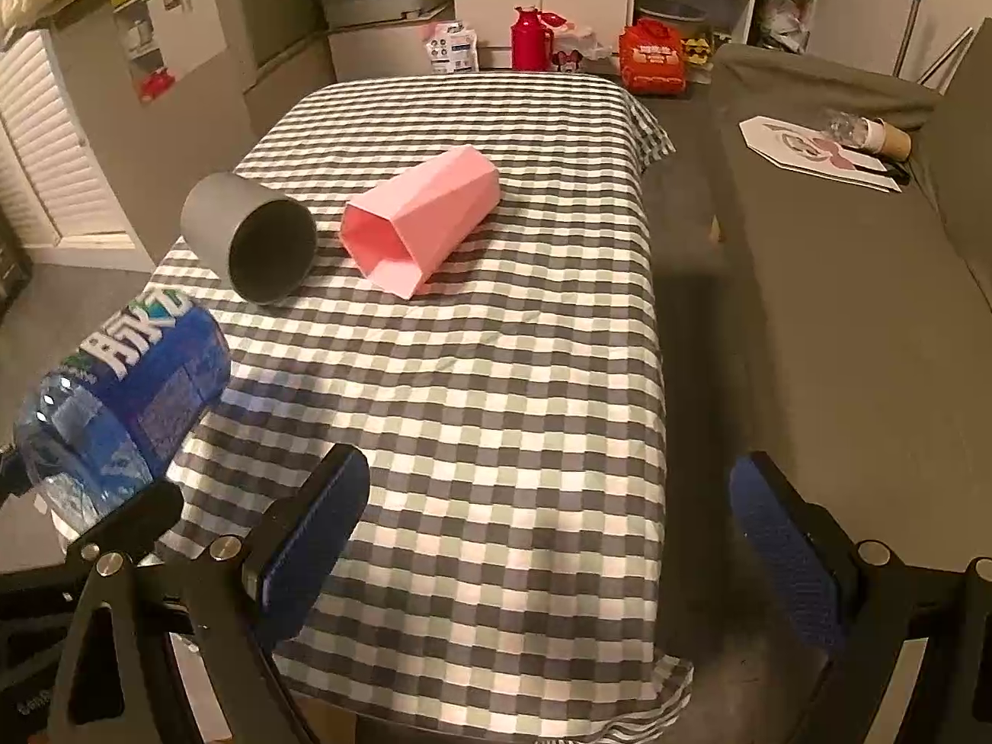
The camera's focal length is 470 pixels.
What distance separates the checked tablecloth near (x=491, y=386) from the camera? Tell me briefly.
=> Along the camera's viewing axis, the checked tablecloth near (x=491, y=386) is 23.7 cm out.
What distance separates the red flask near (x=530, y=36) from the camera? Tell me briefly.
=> Along the camera's viewing axis, the red flask near (x=530, y=36) is 133.5 cm out.
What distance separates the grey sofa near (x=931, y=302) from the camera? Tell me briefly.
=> Along the camera's viewing axis, the grey sofa near (x=931, y=302) is 56.0 cm out.
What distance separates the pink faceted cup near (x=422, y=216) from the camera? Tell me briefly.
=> Along the camera's viewing axis, the pink faceted cup near (x=422, y=216) is 24.9 cm out.
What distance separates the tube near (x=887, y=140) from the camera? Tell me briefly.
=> Along the camera's viewing axis, the tube near (x=887, y=140) is 77.6 cm out.
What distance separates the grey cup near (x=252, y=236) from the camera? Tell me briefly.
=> Along the camera's viewing axis, the grey cup near (x=252, y=236) is 26.6 cm out.
